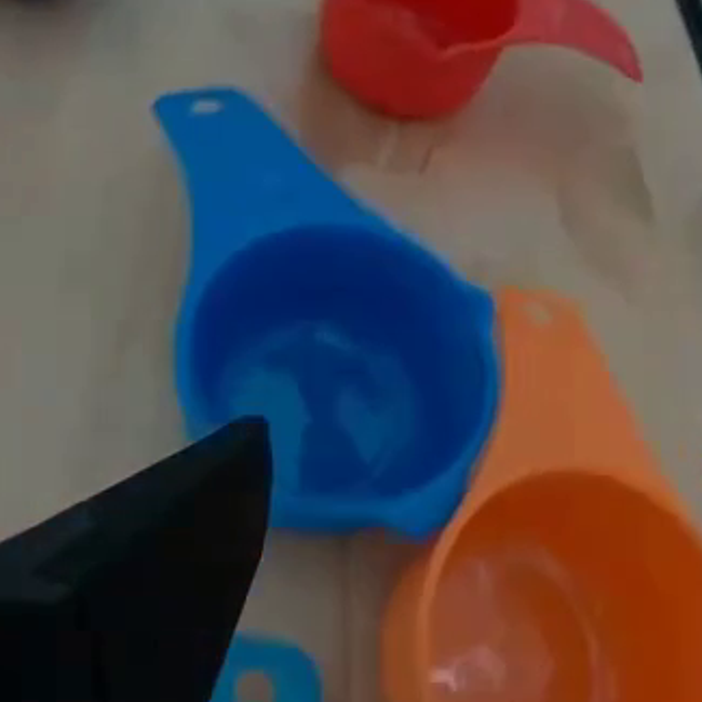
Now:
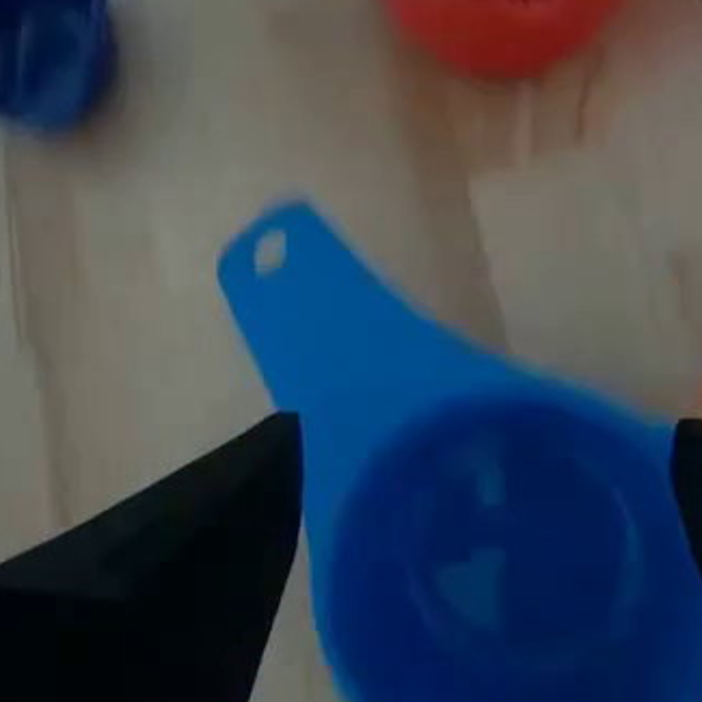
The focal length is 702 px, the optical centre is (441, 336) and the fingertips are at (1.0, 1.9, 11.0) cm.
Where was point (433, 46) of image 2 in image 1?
[337, 74]
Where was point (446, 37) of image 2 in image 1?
[361, 59]
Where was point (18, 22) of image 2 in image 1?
out of view
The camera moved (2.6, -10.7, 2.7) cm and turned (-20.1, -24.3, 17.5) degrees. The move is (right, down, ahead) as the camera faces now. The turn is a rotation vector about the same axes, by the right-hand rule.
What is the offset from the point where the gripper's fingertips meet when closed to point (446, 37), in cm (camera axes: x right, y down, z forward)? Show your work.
Match in image 1: (361, 59)
Lens distortion: small
Without the rotation = (361, 59) rotated by (20.1, 24.3, -17.5) degrees = (533, -296)
Disparity in y = -296 - 37 = -333 px
Pixels from centre = -296 - 336 = -632 px
Depth = (focal length * move down - pixels from centre * move ahead) / disparity = (702 * (-10.7) - (-632) * 2.7) / (-333) = (-7511.4 - (-1706.4)) / (-333) = -5805 / (-333) = 17.4 cm
Right of the camera = (x - centre x) * depth / focal length = (446 - 441) * 17.4 / 702 = 0.1 cm
Down from the camera = (y - centre y) * depth / focal length = (37 - 336) * 17.4 / 702 = -7.4 cm
Offset = (right, down, depth) - fingertips = (0.1, -7.4, 17.4) - (1.0, 1.9, 11.0) = (-0.9, -9.3, 6.4) cm
Is that point where the fingertips would close? no
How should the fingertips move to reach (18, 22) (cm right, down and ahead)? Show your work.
Match in image 1: out of view, so can't triangulate
Depth by eye ≈ 20.4 cm
Right of the camera ≈ -12.5 cm
Down from the camera ≈ -9.2 cm
Offset = (right, down, depth) - fingertips = (-12.5, -9.2, 20.4) - (1.0, 1.9, 11.0) = (-13.5, -11.1, 9.4) cm
Is that point where the fingertips would close? no
